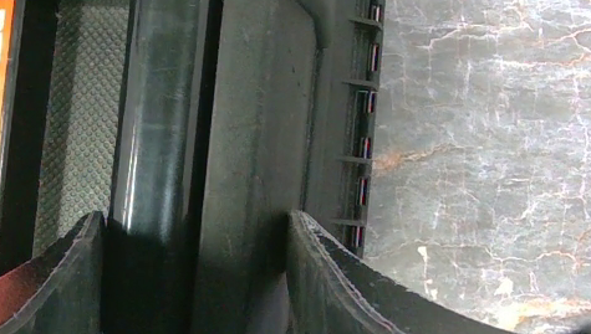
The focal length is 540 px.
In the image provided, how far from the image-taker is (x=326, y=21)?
0.157 meters

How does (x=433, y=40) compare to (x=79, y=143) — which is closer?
(x=79, y=143)

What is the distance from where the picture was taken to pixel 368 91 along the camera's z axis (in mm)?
199

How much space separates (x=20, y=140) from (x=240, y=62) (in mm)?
62

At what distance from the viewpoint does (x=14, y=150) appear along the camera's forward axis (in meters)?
0.131

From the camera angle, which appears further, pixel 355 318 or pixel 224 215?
pixel 224 215

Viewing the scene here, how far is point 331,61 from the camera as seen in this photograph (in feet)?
0.564

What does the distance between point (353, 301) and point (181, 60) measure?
7.4cm

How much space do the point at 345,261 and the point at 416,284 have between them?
0.765ft

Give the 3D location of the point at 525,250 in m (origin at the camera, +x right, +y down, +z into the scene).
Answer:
(0.127, 0.047, 0.327)

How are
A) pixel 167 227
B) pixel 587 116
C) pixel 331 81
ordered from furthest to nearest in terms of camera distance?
pixel 587 116, pixel 331 81, pixel 167 227

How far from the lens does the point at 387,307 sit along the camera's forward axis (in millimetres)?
86

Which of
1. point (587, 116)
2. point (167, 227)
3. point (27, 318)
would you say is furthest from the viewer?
point (587, 116)

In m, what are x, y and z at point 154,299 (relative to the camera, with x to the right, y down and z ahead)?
(-0.035, 0.033, 0.128)

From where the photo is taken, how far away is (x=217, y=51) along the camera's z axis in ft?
0.451

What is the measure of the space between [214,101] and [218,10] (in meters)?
0.025

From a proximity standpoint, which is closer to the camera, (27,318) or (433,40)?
(27,318)

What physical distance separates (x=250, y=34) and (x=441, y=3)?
228 mm

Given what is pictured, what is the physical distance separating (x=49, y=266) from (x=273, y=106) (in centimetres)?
6.6

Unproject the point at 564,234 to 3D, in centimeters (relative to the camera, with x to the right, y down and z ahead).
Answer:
(14.6, 3.7, 32.6)

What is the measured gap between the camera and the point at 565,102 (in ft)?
1.075

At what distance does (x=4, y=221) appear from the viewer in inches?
5.08

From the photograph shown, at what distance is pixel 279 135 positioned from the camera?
0.456 ft
